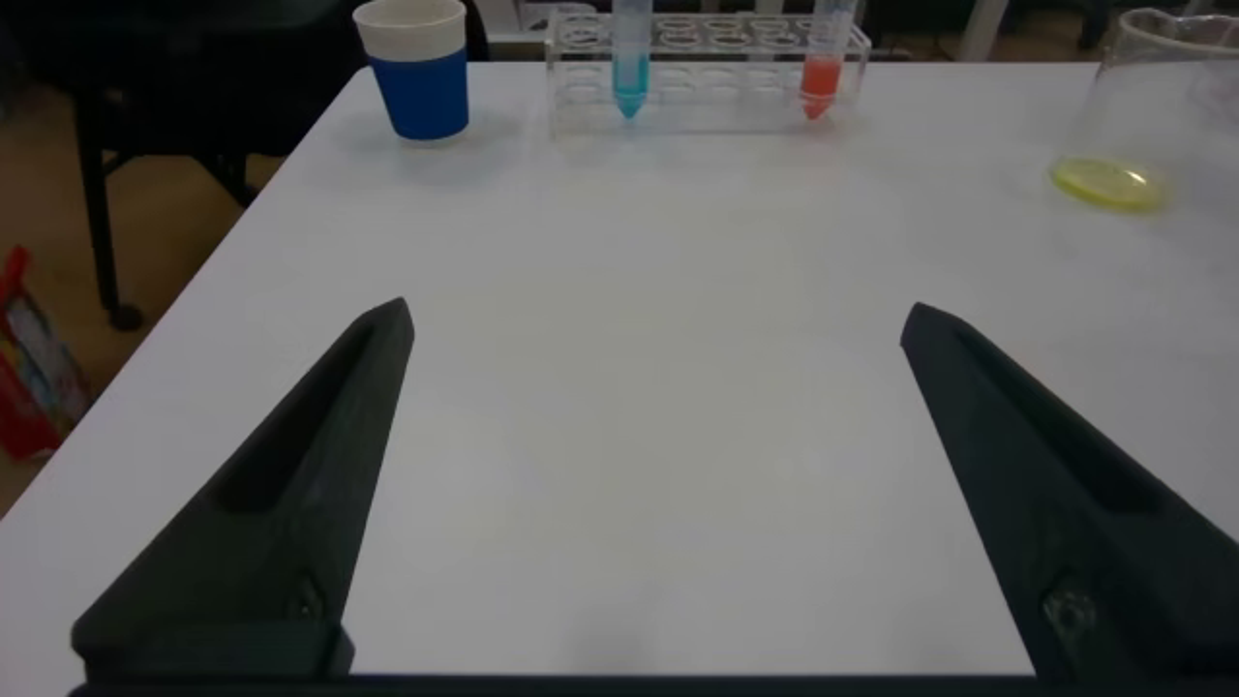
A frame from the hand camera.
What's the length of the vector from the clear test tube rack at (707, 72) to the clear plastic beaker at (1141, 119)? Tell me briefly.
About 33.1cm, straight-line.
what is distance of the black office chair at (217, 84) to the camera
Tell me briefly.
About 94.4cm.
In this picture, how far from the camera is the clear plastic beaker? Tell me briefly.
Estimated at 37.8cm.
